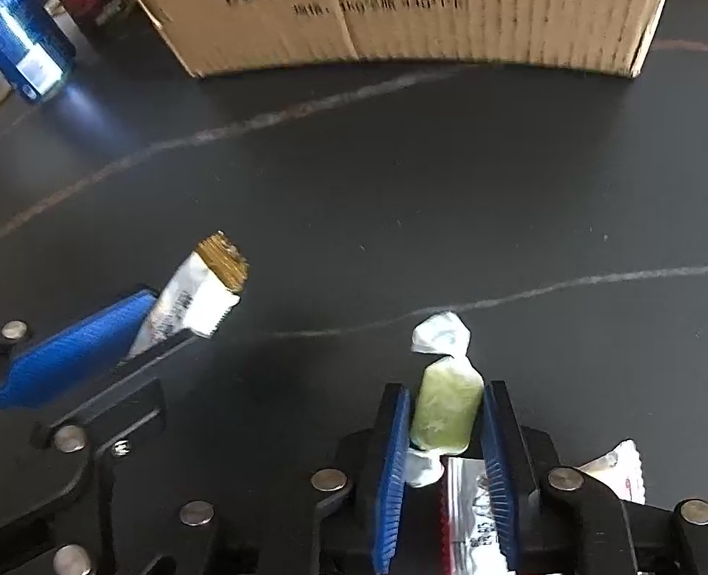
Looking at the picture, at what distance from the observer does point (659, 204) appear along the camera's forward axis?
0.13 metres

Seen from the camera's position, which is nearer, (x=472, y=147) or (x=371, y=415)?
(x=371, y=415)

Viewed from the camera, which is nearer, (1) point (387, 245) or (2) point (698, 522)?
(2) point (698, 522)

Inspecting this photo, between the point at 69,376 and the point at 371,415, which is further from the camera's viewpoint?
the point at 371,415

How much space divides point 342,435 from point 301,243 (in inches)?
2.81

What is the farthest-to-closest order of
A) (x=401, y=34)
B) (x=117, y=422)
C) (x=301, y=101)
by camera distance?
(x=301, y=101), (x=401, y=34), (x=117, y=422)

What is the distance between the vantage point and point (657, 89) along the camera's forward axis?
5.80 inches

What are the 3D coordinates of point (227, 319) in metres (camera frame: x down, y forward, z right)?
(0.012, 0.164, -0.048)

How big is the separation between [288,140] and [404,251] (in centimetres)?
7.8

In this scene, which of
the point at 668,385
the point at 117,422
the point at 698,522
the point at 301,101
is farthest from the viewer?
the point at 301,101

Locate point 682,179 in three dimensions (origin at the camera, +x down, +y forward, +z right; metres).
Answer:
(-0.042, 0.132, 0.124)

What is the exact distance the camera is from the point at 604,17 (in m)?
0.12

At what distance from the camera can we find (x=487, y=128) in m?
0.16

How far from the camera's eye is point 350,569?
68 mm

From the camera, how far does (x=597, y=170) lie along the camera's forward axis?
0.470ft

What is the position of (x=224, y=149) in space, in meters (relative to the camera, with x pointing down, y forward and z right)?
(-0.063, 0.197, -0.063)

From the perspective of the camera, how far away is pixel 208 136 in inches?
8.02

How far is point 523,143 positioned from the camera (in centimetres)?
15.5

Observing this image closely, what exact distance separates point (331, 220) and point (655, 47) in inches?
6.97

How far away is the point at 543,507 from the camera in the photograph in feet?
0.23

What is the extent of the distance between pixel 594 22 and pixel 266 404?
0.616 ft

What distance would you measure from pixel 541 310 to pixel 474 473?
2.21 inches

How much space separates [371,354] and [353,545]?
0.262ft
